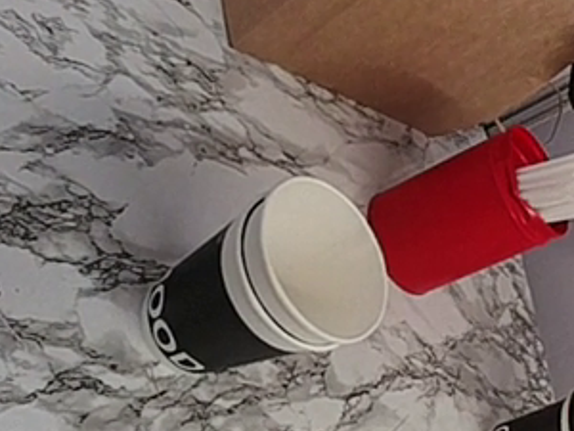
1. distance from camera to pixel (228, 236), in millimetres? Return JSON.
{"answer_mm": 313}
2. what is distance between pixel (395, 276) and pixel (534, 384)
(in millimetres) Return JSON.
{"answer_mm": 283}
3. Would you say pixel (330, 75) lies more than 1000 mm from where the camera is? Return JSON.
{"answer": false}
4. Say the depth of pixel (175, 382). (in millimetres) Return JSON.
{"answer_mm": 374}
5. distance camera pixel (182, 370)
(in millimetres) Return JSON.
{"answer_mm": 381}
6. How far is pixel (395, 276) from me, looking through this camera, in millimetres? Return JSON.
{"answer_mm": 578}
